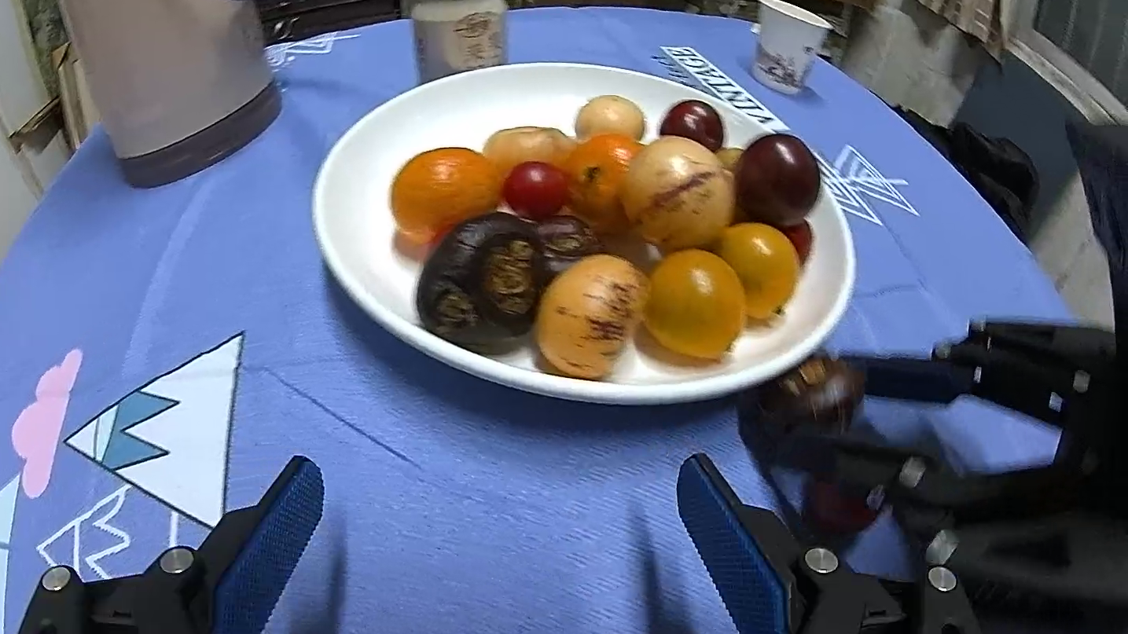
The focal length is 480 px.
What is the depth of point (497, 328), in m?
0.154
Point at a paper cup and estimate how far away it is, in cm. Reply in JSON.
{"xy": [789, 39], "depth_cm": 32.3}
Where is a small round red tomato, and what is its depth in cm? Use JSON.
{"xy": [536, 188], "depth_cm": 19.1}
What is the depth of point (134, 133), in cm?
26.1
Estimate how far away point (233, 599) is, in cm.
6.6
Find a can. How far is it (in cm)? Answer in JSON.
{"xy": [457, 18], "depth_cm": 25.7}
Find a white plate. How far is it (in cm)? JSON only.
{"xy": [457, 110], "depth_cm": 27.6}
